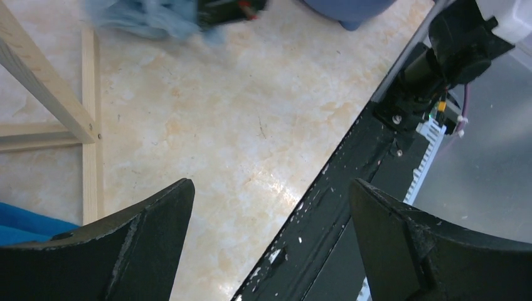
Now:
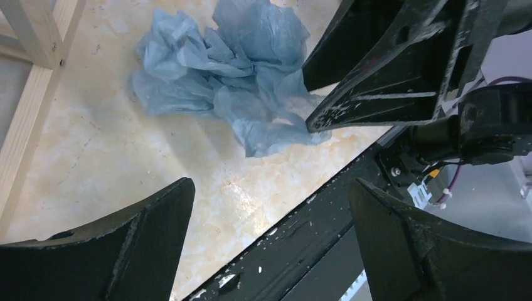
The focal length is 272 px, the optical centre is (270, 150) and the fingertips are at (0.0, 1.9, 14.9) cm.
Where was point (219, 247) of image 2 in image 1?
[259, 232]
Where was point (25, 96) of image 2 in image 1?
[85, 167]
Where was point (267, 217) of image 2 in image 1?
[291, 196]
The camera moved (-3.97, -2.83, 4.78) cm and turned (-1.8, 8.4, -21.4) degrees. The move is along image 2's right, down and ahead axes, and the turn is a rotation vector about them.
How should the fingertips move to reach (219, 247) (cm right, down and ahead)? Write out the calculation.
Same point in image 1: (259, 232)
Lens distortion: small
With the camera's turn undone = (259, 232) rotated by (1.8, -8.4, 21.4) degrees = (191, 208)
Shift in y = 208 - 247 = -39 px
Pixels from centre = 208 - 150 = 58 px
Depth = (focal length · move down - pixels from centre · move ahead) / shift = (272 · (-2.83) - 58 · 4.78) / (-39) = (-769.76 - 277.24) / (-39) = -1047 / (-39) = 26.8 cm
Right of the camera = (x - centre x) · depth / focal length = (219 - 270) · 26.8 / 272 = -5.0 cm
Down from the camera = (y - centre y) · depth / focal length = (247 - 150) · 26.8 / 272 = 9.6 cm
From the fingertips = (right, down, depth) - fingertips = (-5.0, 9.6, 26.8) - (0.0, 1.9, 14.9) = (-5.0, 7.7, 11.9) cm
Between the fingers? no
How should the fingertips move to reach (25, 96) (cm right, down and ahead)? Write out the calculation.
Same point in image 1: (85, 167)
Lens distortion: small
With the camera's turn undone = (85, 167) rotated by (1.8, -8.4, 21.4) degrees = (29, 75)
Shift in y = 75 - 96 = -21 px
Pixels from centre = 75 - 150 = -75 px
Depth = (focal length · move down - pixels from centre · move ahead) / shift = (272 · (-2.83) - (-75) · 4.78) / (-21) = (-769.76 - (-358.5)) / (-21) = -411.26 / (-21) = 19.6 cm
Right of the camera ≈ -17.9 cm
Down from the camera ≈ -4.0 cm
From the fingertips = (right, down, depth) - fingertips = (-17.9, -4.0, 19.6) - (0.0, 1.9, 14.9) = (-17.9, -5.9, 4.7) cm
Between the fingers? no
